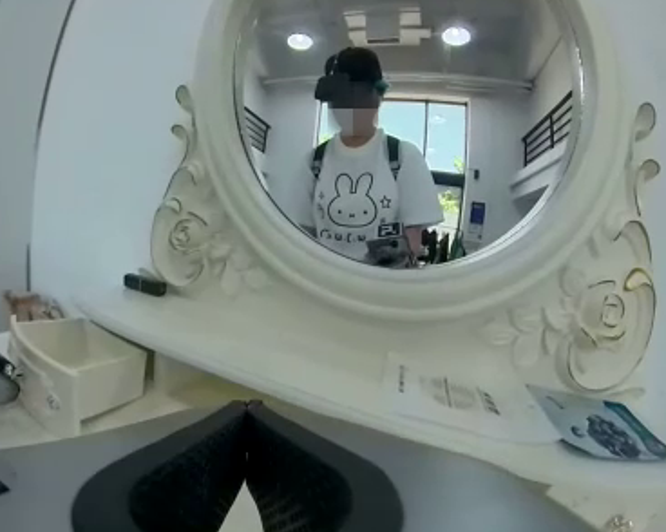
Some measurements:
Which one's further back, the surface at [216, 201] or the surface at [256, 364]?

the surface at [216, 201]

Which one's further back, the surface at [315, 230] or the surface at [49, 389]?

the surface at [315, 230]

Which one's further back, the surface at [301, 471] or the surface at [118, 272]?

the surface at [118, 272]

